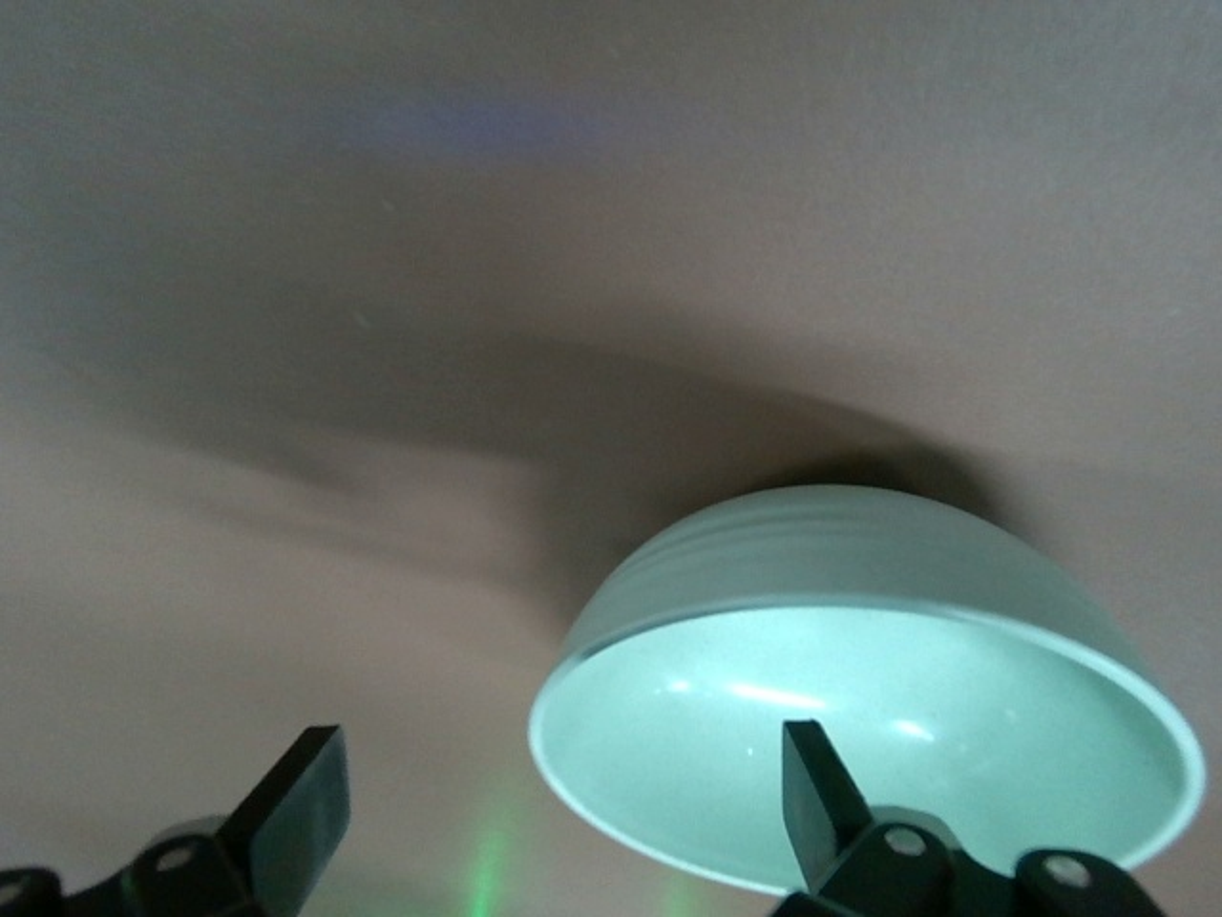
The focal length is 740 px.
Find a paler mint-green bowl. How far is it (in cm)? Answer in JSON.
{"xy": [982, 698], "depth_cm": 18.9}
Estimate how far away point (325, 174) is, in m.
0.142
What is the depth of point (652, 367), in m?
0.160
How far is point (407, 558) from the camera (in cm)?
22.3
